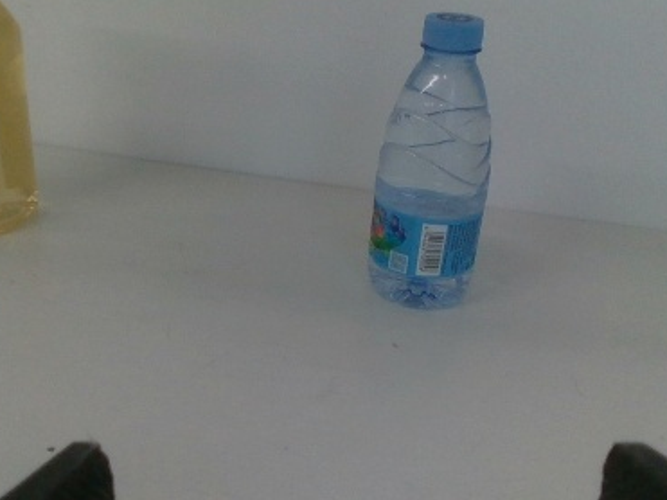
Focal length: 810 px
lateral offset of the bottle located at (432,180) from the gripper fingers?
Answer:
Right by 2.2in.
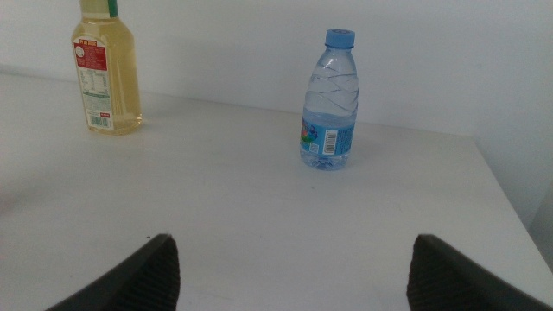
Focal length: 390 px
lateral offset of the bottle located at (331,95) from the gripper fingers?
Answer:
Right by 2.2in.
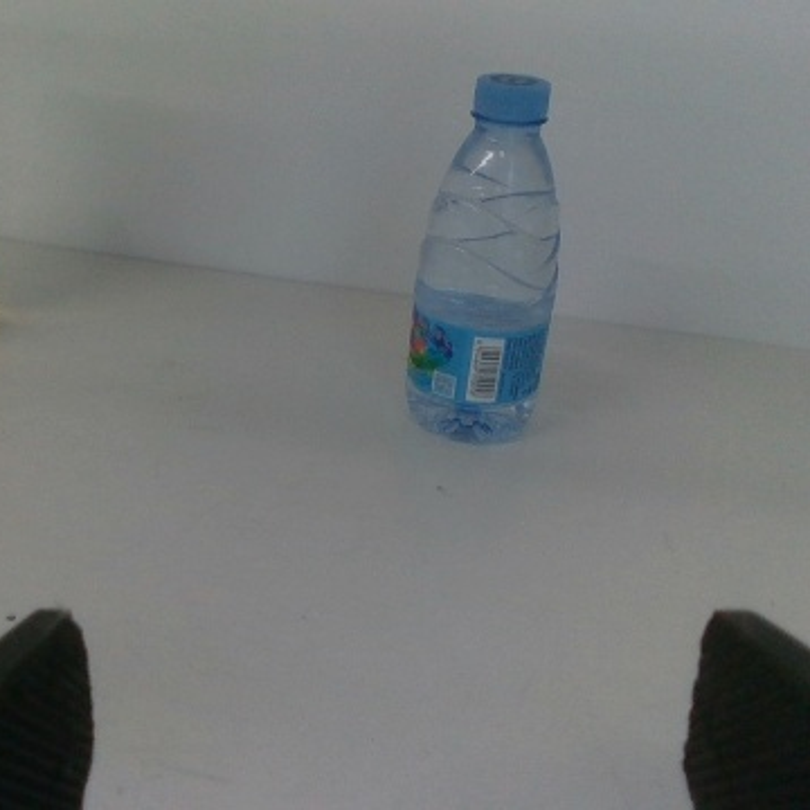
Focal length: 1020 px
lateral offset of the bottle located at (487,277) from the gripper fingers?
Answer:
Right by 2.2in.
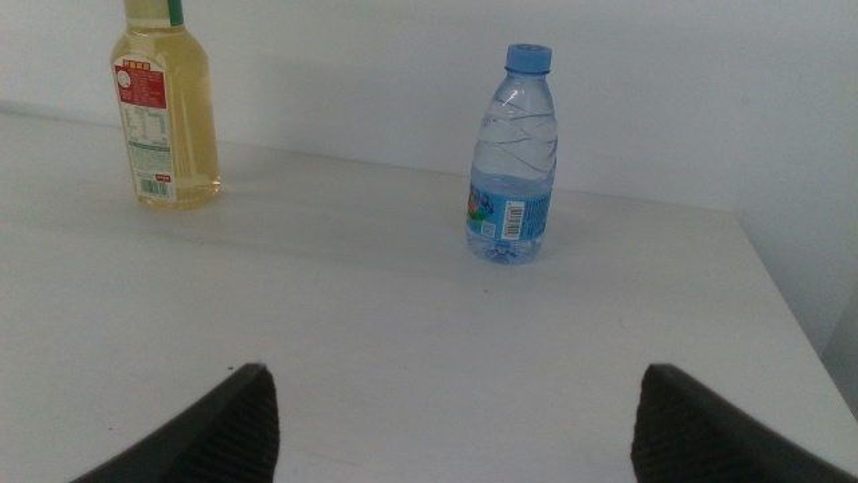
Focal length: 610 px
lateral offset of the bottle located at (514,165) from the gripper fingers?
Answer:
Right by 2.2in.
